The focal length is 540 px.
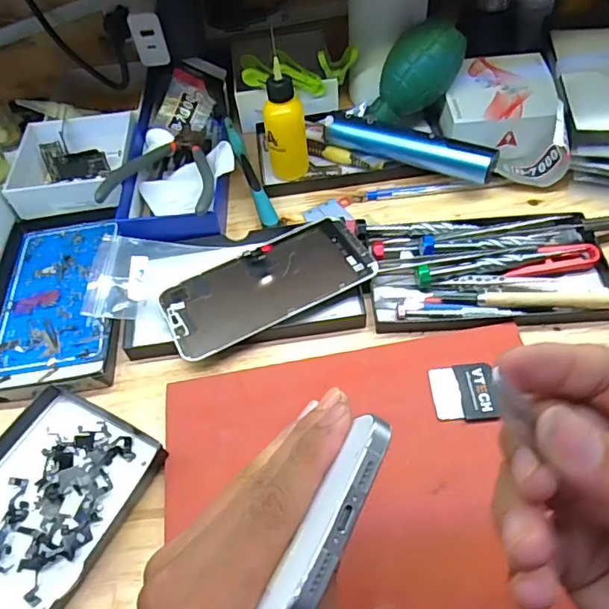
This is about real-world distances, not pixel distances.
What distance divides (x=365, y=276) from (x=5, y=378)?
274 mm

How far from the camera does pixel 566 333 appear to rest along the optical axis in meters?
0.381

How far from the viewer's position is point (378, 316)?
1.307 ft

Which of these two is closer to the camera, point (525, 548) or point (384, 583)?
point (525, 548)

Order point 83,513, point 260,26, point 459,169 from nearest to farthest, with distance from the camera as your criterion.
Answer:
point 83,513 → point 459,169 → point 260,26

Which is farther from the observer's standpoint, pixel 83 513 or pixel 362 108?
pixel 362 108

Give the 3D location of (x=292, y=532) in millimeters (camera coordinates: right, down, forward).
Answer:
(-4, 78, 183)

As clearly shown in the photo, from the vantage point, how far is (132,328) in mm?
409

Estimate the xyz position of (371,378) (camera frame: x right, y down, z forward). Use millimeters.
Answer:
(46, 51, 368)

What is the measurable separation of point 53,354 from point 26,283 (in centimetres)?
8.5

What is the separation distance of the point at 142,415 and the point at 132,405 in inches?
0.49

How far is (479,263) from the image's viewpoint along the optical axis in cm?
40.3

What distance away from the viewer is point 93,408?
1.190 feet

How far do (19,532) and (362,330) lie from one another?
25.4 centimetres

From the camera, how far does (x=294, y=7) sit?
0.603 metres

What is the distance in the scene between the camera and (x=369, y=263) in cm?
40.9

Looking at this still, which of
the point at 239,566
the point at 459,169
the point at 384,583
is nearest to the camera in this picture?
the point at 239,566

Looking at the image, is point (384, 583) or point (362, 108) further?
point (362, 108)

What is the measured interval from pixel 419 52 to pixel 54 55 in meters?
0.379

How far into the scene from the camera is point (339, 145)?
19.69 inches

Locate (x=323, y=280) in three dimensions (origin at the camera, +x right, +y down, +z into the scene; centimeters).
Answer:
(1.4, -1.8, 40.5)

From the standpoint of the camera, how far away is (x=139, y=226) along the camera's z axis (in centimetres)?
45.8

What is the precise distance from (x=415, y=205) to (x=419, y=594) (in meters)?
0.309
